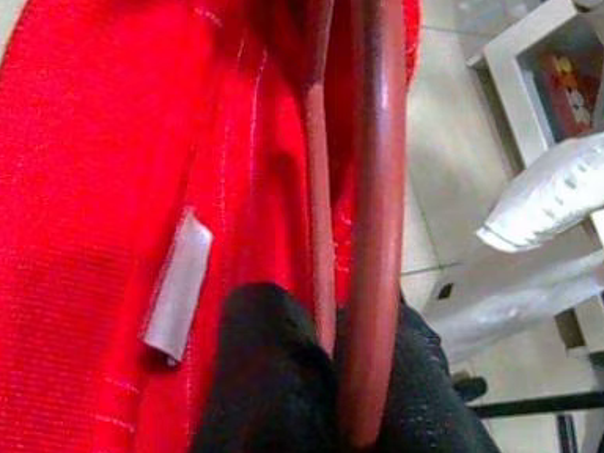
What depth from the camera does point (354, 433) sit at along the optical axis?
61 mm

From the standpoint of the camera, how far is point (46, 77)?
0.103m

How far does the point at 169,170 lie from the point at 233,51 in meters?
0.029

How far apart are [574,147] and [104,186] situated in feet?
1.984

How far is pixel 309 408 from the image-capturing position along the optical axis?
6.0 cm

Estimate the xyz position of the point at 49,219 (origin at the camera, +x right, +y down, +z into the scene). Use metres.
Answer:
(-0.041, -0.001, 0.102)

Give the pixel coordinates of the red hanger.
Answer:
(375, 129)

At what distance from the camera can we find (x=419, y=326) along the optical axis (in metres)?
0.081

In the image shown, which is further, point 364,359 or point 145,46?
point 145,46

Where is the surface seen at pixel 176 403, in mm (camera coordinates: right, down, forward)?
(-22, 32, 111)

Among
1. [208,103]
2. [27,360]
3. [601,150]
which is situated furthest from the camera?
[601,150]

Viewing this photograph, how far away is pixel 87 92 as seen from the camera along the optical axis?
4.19 inches

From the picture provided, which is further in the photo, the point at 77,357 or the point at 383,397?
the point at 77,357

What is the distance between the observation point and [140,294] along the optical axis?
111 millimetres

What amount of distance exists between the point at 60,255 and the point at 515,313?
68.9cm

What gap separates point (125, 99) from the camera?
0.364ft

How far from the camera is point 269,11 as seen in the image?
13.7 cm

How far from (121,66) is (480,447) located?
0.278ft
